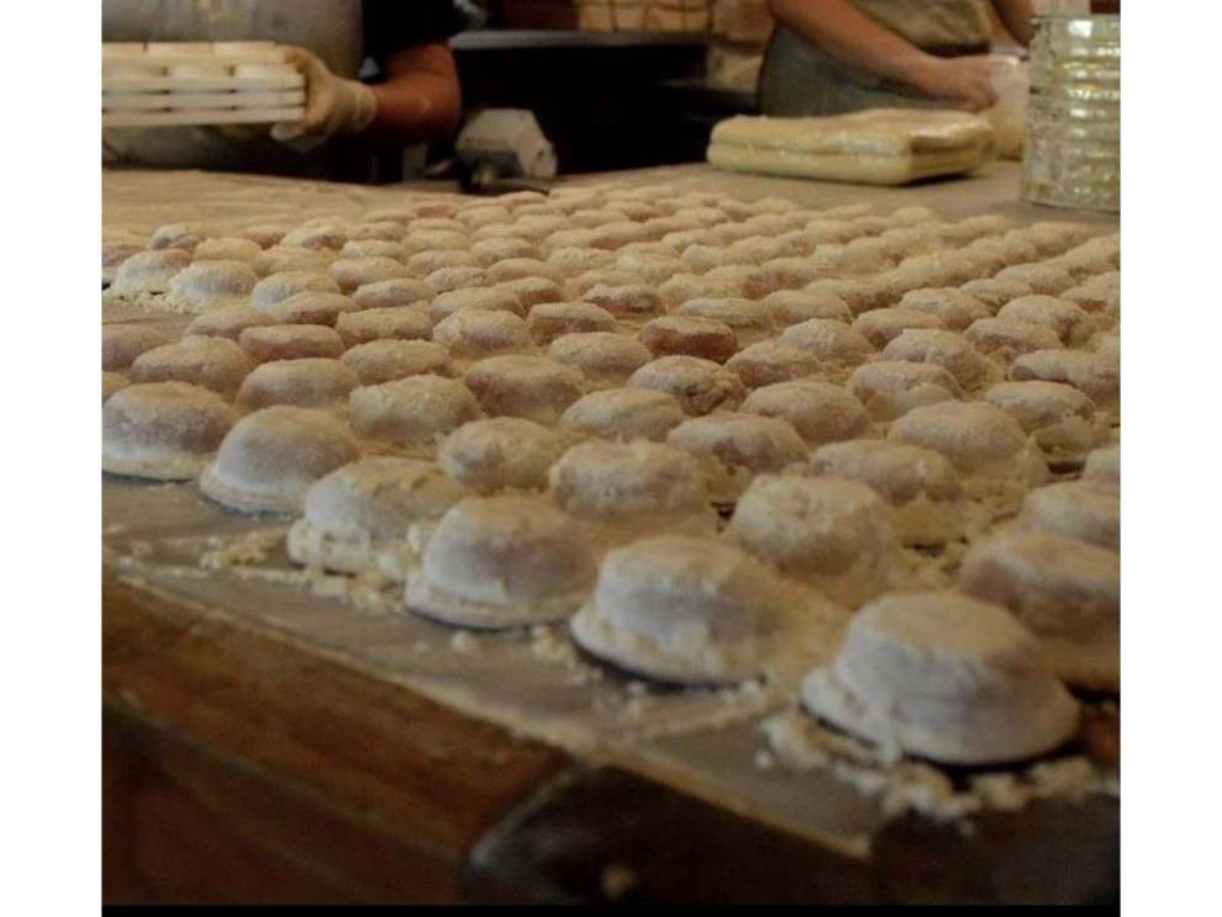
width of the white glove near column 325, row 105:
0.3 feet.
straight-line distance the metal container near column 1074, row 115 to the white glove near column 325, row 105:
2.4 feet.
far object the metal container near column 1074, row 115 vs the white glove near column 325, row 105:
The white glove.
